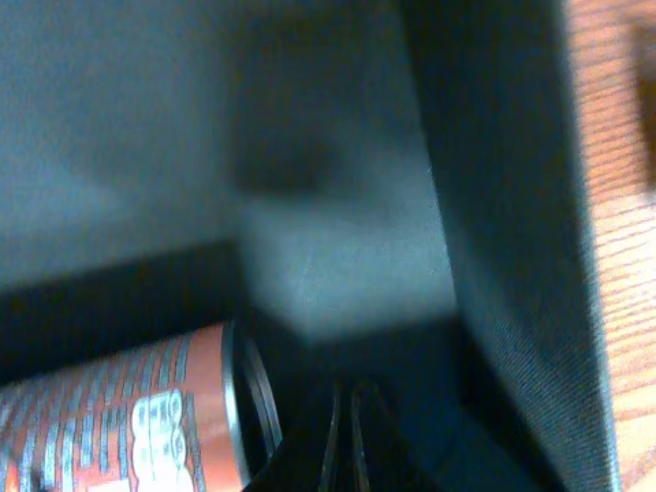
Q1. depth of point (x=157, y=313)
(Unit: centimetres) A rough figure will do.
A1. It's 15 centimetres away.

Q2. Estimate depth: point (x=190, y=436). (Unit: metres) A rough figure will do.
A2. That's 0.10 metres.

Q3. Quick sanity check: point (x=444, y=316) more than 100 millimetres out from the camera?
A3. Yes.

